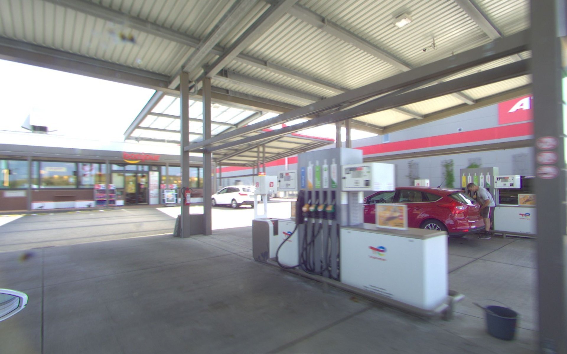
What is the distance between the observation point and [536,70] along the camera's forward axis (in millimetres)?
2372

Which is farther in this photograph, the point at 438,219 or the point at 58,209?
the point at 58,209

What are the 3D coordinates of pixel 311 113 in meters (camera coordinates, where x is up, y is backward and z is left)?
(1.02, -4.45, -0.43)

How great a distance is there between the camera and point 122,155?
2034cm

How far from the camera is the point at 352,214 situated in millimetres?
4222

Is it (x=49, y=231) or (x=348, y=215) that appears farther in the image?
(x=49, y=231)

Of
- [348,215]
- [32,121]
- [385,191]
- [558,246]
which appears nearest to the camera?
[385,191]

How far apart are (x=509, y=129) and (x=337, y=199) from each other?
2750cm

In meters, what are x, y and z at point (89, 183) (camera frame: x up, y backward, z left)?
(-0.04, -19.27, 12.94)

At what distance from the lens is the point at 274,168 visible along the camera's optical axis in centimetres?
4942

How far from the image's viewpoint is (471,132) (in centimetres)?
2651

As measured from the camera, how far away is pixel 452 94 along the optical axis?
363cm

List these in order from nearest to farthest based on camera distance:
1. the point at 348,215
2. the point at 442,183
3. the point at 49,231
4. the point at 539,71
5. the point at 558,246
the point at 539,71 < the point at 348,215 < the point at 558,246 < the point at 49,231 < the point at 442,183

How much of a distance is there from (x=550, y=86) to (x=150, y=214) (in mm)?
15983

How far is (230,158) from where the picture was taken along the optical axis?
1434 inches

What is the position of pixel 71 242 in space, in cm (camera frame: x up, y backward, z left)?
(-155, -770, 564)

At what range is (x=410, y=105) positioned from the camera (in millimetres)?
4063

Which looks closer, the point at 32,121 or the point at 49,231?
the point at 49,231

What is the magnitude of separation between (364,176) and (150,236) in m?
7.13

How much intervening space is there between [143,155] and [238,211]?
30.2ft

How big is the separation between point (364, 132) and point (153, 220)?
39.2 ft

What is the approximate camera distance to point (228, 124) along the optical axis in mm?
19255

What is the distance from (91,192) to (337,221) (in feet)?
65.7
